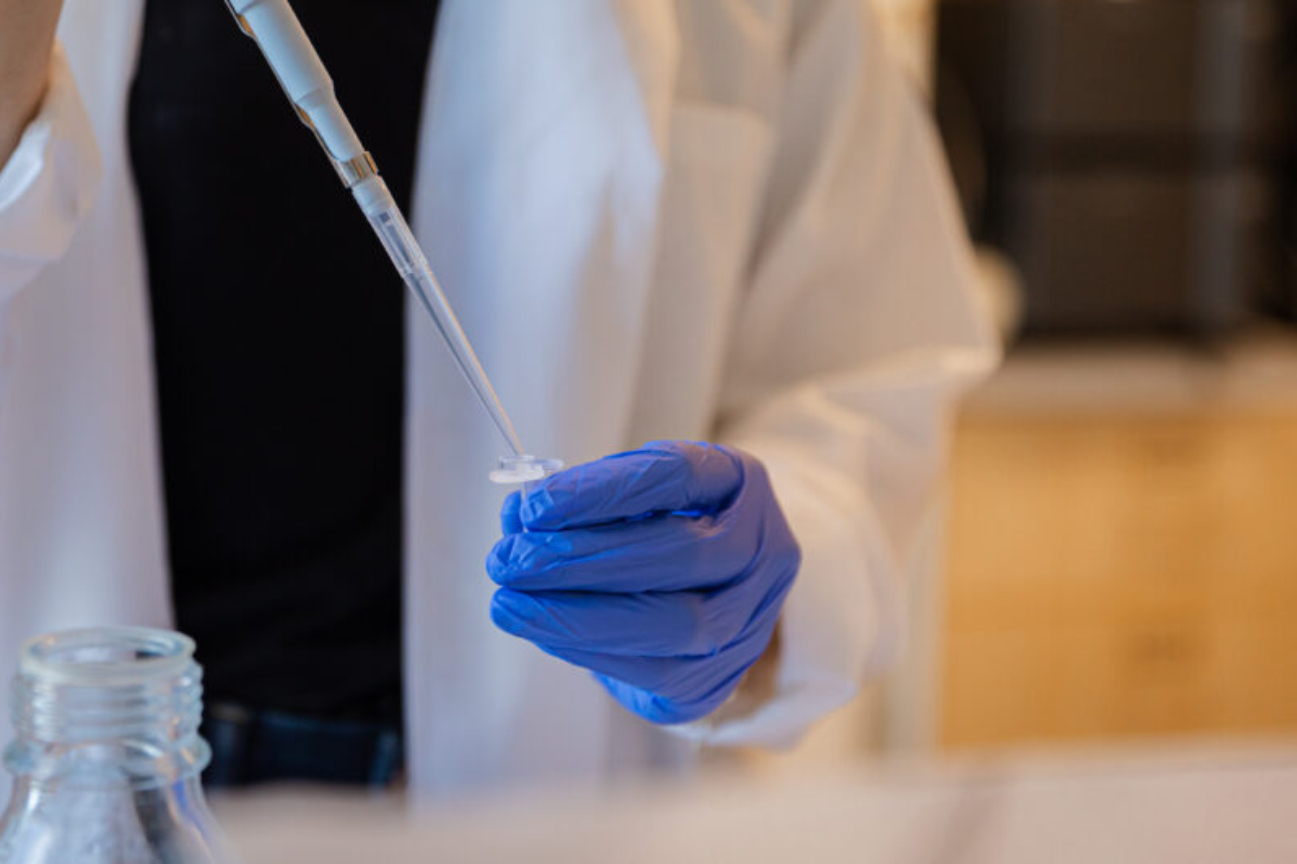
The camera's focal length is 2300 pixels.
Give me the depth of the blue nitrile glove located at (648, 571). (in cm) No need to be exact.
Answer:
77
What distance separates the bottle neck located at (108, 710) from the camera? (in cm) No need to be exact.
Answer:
64
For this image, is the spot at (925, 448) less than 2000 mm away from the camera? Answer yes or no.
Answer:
yes
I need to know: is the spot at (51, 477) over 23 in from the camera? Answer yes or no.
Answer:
yes
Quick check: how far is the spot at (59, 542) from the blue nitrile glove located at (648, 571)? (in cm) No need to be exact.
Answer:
25
